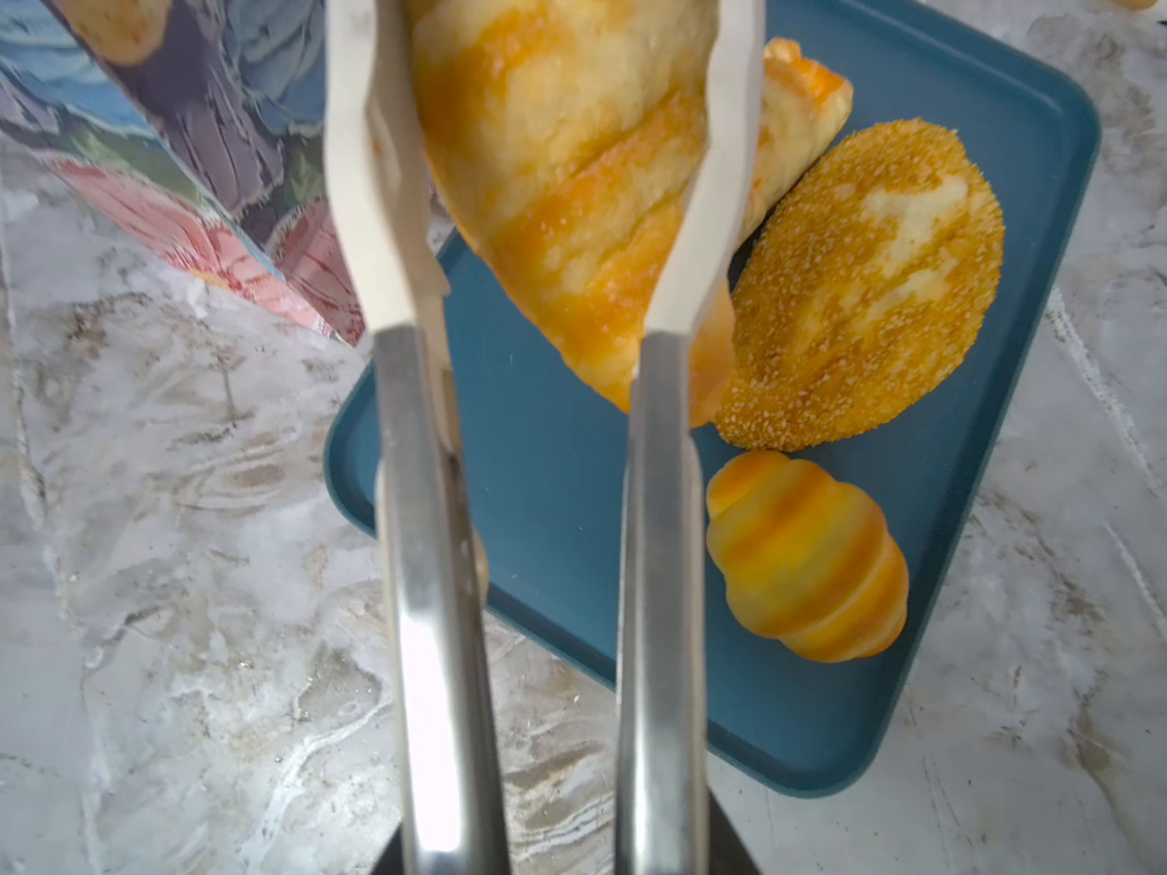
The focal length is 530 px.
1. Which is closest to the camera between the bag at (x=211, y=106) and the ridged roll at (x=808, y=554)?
The bag.
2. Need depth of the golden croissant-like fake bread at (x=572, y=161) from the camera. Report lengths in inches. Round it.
Around 4 inches.
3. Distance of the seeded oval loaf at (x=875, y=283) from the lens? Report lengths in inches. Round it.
Around 8 inches.
